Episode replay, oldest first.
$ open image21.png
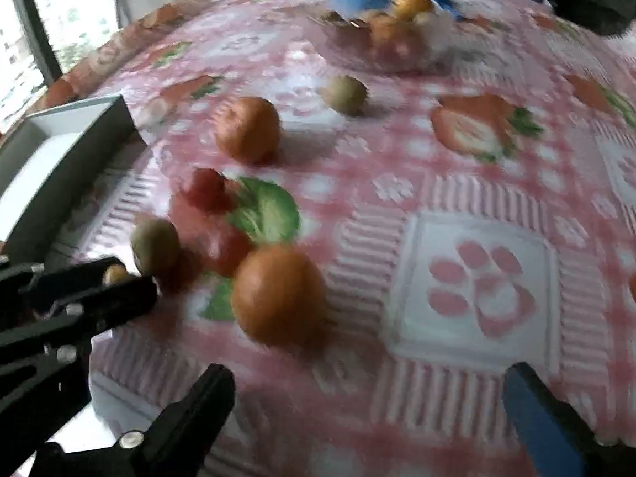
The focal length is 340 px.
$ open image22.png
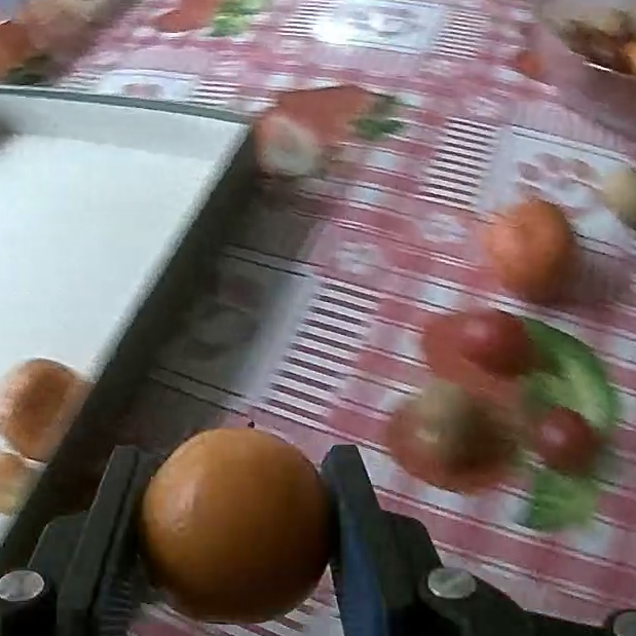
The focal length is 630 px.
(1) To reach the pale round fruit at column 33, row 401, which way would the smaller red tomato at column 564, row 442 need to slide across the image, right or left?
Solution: left
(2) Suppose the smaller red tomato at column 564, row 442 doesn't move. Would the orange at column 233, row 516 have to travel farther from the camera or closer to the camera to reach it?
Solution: farther
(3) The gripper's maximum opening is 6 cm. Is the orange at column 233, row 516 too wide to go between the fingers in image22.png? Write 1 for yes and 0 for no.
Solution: 0
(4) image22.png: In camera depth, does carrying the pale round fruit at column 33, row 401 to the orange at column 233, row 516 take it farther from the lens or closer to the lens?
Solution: closer
